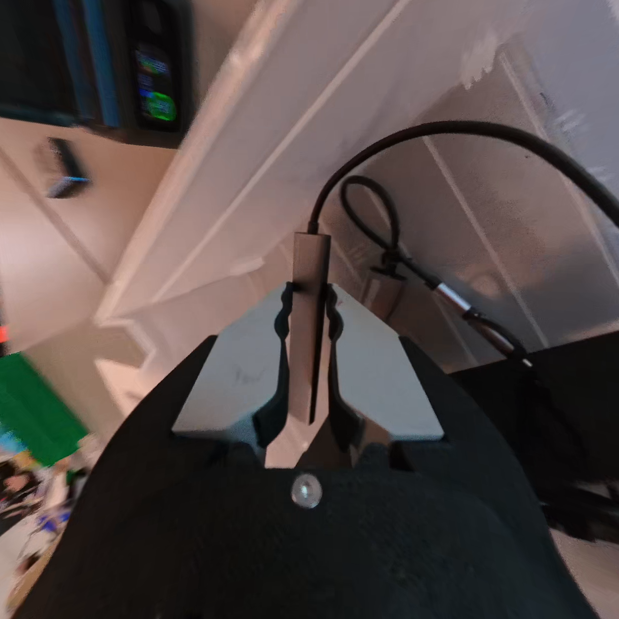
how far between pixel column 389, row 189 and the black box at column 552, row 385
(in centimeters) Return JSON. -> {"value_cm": 12.3}
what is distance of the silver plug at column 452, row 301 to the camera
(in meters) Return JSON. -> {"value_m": 0.138}
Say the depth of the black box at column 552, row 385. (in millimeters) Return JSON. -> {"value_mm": 119}
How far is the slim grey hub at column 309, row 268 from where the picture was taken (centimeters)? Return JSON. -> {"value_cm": 13.3}
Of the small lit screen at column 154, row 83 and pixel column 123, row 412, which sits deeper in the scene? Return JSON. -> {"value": "pixel column 123, row 412"}
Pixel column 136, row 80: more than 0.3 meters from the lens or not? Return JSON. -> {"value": false}
